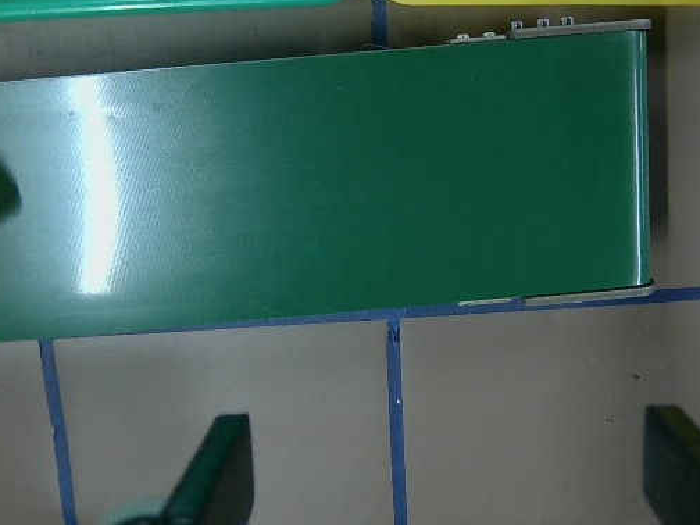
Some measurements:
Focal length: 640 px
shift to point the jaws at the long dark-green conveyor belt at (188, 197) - left: 13.2 centimeters; up: 3.5 centimeters
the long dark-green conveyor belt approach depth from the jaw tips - 21.5 centimeters
